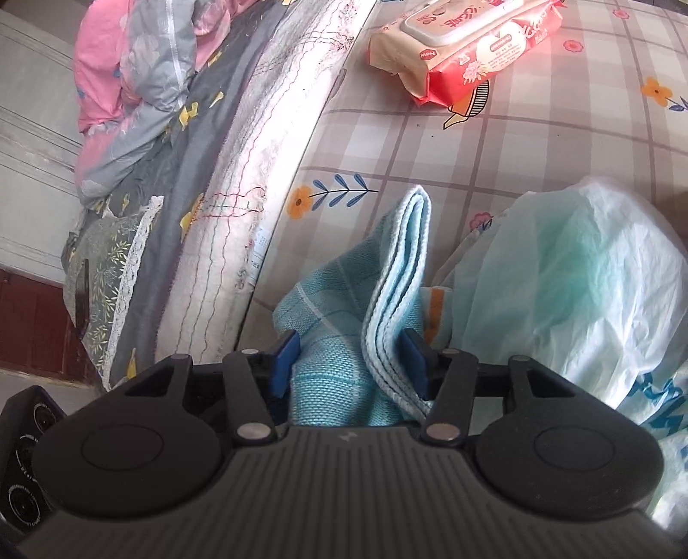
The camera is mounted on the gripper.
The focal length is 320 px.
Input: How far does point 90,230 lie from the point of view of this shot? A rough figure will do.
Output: 0.61m
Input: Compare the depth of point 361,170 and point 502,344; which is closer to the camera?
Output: point 502,344
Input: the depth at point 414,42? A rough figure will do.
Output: 0.22m
